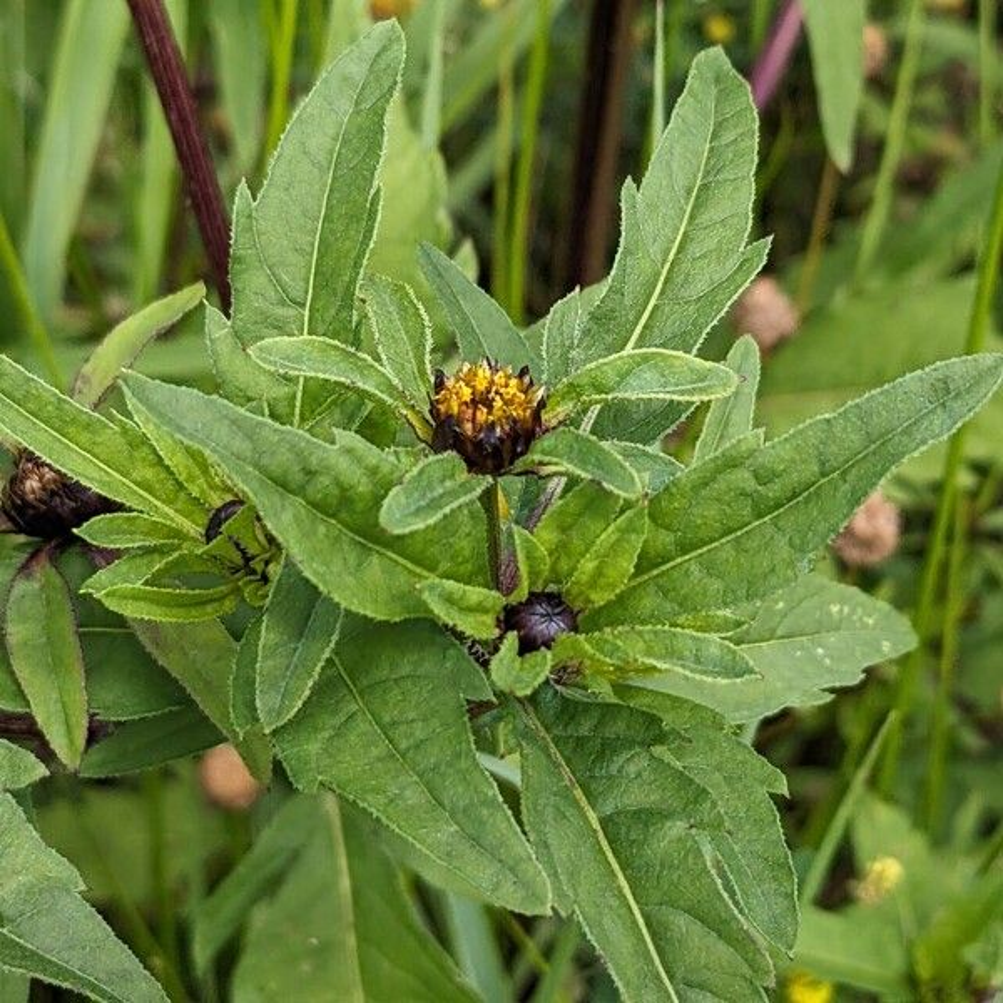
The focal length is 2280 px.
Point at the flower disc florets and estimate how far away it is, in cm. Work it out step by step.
Location: (487, 415)
Opposite edges: (432, 415), (539, 415)
Apparent size = 539 - 432 = 107 px
Actual size ≈ 1.2 cm
Distance from the camera = focal length · actual size / apparent size = 2280 · 1.2 / 107 = 25.6 cm
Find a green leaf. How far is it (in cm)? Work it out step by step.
Location: (325, 502)
Opposite edges: (131, 378), (478, 582)
Apparent size = √((478 - 131)² + (582 - 378)²) = 403 px
Actual size ≈ 4.4 cm
Distance from the camera = focal length · actual size / apparent size = 2280 · 4.4 / 403 = 24.9 cm
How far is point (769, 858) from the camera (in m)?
0.26
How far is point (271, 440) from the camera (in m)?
0.24
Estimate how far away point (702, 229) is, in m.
0.28
